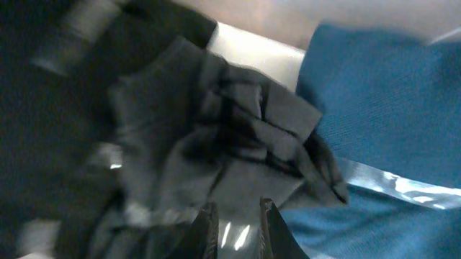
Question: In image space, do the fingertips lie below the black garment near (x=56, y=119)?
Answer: Yes

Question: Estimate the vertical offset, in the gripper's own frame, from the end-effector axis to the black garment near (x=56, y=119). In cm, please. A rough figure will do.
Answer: Up 3 centimeters

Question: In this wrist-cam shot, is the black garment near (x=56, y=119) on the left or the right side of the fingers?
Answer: Left

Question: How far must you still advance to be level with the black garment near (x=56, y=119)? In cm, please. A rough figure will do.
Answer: Around 3 centimeters

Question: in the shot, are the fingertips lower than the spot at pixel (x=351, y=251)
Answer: No

